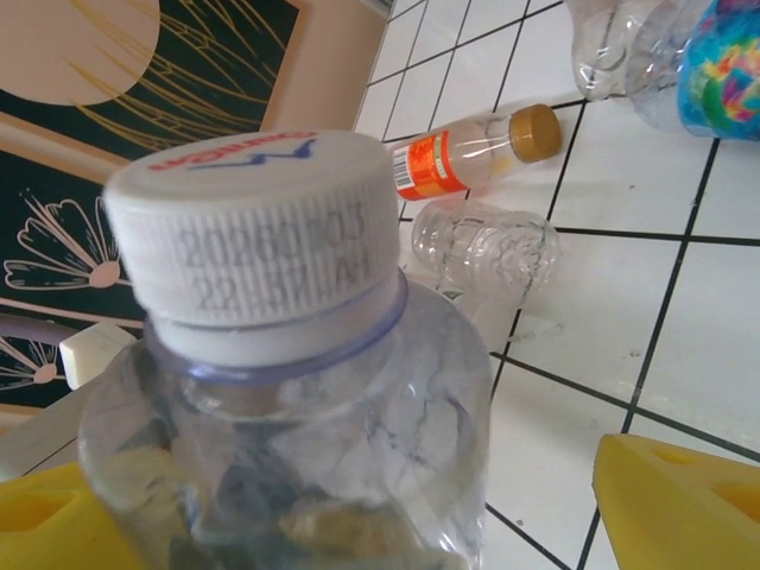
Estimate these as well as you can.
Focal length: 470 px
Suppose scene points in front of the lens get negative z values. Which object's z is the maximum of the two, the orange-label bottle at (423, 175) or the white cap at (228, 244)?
the white cap
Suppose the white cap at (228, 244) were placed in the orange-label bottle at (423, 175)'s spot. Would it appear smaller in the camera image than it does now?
yes
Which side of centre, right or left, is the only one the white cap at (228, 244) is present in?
left
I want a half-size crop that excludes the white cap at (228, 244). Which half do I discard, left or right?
left
